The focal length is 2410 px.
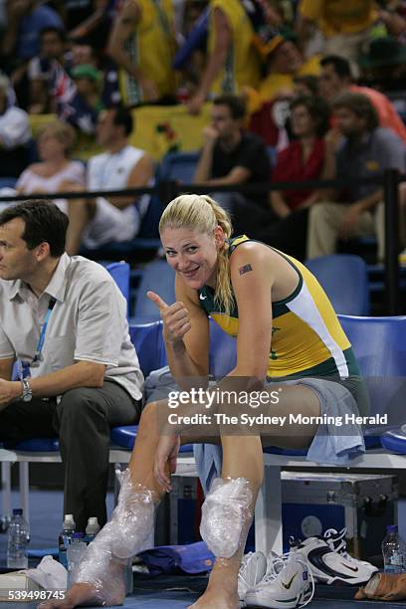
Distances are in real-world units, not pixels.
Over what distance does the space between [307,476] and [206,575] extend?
65 centimetres

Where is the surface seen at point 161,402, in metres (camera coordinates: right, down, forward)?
(-0.12, 0.29, 7.05)

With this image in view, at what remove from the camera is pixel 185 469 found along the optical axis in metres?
8.75

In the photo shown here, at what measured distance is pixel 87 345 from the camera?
323 inches

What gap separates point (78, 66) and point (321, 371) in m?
11.2

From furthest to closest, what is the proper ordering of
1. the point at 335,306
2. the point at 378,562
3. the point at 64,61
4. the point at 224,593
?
1. the point at 64,61
2. the point at 335,306
3. the point at 378,562
4. the point at 224,593

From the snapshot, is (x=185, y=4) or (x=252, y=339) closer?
(x=252, y=339)

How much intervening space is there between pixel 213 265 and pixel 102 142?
7.94 m

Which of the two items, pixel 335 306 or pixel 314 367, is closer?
pixel 314 367

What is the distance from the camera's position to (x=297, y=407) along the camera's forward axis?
23.1 ft

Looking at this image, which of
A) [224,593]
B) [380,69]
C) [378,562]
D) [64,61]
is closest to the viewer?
[224,593]

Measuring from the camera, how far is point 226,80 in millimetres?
16719

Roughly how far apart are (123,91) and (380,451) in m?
10.9

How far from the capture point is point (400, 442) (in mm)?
7180

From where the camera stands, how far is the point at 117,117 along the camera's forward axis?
14797 mm

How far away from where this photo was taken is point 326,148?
13.5 meters

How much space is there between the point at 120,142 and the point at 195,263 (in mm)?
7865

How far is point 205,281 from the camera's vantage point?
7.23 m

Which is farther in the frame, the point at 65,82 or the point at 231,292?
the point at 65,82

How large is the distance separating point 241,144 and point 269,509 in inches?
259

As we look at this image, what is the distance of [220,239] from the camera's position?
23.8ft

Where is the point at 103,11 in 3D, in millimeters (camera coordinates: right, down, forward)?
(-800, -2367, 19469)

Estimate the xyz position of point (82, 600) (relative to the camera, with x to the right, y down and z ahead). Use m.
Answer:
(-0.34, 0.83, 6.78)
